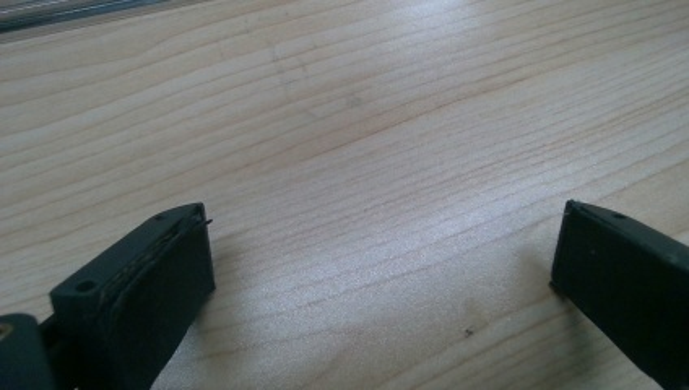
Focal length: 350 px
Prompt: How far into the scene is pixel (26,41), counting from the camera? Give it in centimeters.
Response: 14.1 centimeters.

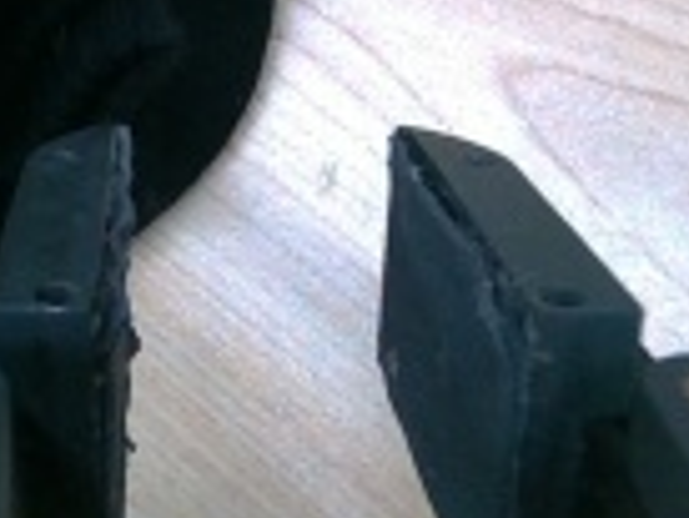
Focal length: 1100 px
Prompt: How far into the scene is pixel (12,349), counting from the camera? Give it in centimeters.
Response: 6.7 centimeters.

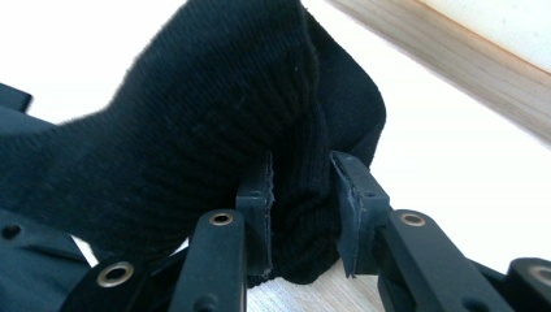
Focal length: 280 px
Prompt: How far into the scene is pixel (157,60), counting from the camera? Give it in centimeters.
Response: 6.1 centimeters.

